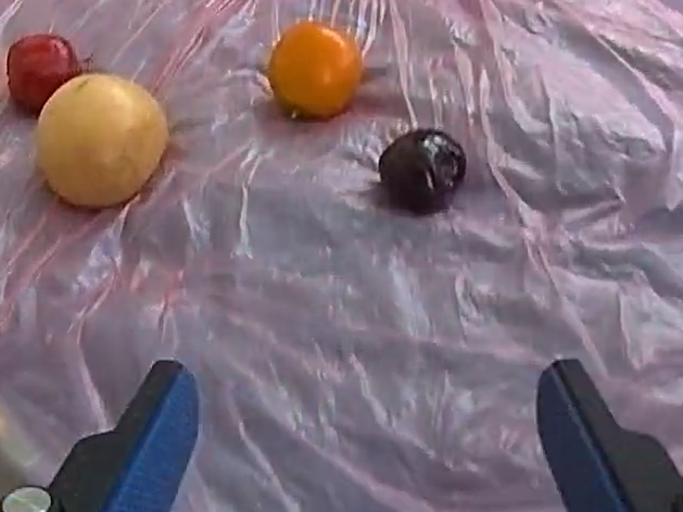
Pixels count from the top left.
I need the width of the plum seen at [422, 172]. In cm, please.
2.8 cm.
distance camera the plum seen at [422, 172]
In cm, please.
22.5 cm.
